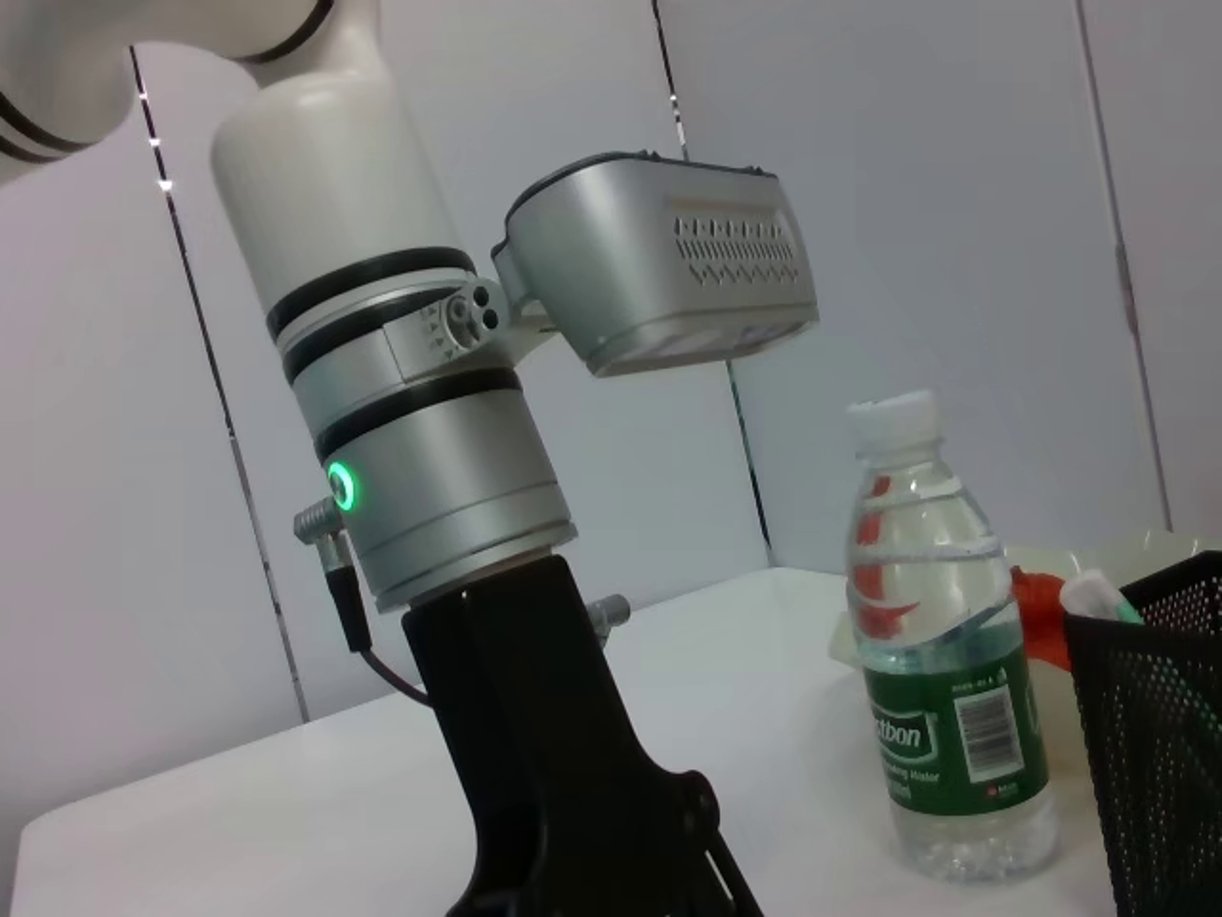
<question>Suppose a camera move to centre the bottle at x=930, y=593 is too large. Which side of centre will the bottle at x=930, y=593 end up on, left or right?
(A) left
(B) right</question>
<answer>A</answer>
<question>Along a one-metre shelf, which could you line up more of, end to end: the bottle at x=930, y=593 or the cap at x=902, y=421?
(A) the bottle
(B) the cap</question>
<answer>B</answer>
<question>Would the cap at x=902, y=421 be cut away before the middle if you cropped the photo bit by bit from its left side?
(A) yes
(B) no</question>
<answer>B</answer>
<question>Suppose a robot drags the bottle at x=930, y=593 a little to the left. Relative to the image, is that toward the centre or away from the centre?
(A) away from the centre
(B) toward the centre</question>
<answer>B</answer>
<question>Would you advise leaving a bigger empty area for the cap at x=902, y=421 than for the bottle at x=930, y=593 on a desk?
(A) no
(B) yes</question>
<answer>A</answer>
